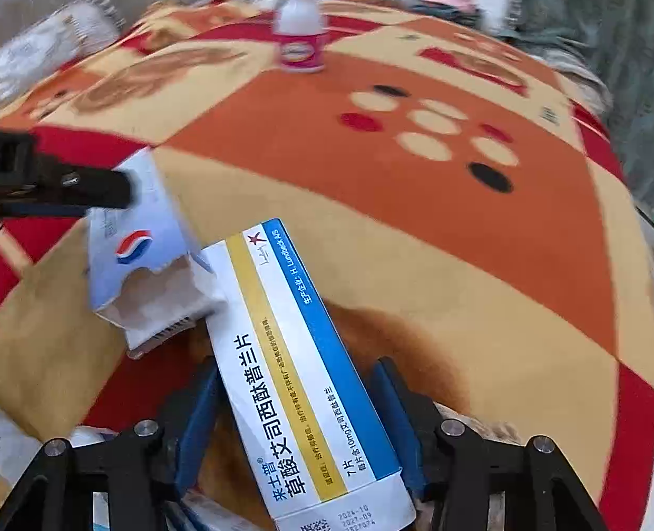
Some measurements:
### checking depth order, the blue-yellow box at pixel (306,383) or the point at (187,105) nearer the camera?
the blue-yellow box at pixel (306,383)

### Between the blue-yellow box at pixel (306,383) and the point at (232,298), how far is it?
4.3 centimetres

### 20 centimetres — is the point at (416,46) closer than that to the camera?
nope

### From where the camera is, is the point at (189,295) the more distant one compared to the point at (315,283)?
nope

